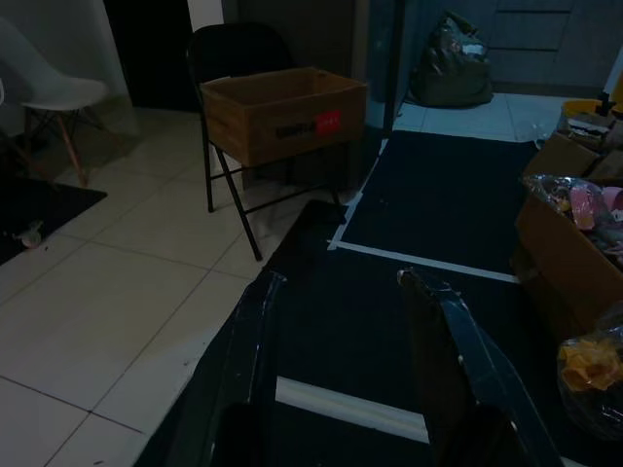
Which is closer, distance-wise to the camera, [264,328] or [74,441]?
[264,328]

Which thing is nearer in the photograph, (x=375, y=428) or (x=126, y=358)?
(x=375, y=428)

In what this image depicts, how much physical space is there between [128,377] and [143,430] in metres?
0.171

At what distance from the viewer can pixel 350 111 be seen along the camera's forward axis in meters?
1.283

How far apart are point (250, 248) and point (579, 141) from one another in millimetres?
1334

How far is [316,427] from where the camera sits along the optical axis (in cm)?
91.8

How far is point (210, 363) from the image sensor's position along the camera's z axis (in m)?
0.073

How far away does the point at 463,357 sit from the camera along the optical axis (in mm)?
71

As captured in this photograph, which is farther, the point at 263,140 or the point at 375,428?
the point at 263,140

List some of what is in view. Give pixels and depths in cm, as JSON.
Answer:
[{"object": "white tape strip", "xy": [349, 409], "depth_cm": 95.0}]

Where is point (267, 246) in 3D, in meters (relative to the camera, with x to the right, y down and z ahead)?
(-0.188, 0.058, 1.521)

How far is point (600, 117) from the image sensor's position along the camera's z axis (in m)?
1.544

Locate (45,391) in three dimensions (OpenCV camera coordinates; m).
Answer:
(-0.717, 0.424, 1.046)

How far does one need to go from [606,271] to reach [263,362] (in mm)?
1091

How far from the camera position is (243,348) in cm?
7.3

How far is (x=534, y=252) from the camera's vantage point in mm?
1199

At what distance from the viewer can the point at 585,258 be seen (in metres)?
0.988

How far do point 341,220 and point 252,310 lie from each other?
1.558m
